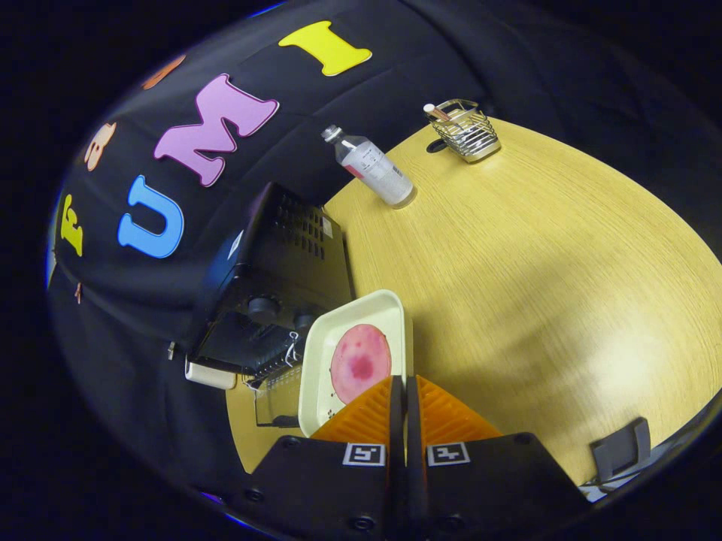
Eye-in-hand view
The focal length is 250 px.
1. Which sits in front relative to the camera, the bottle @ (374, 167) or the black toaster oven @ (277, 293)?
The black toaster oven.
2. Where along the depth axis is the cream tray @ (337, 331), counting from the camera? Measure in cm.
24.2 cm.
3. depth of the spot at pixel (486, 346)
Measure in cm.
20.4 cm.
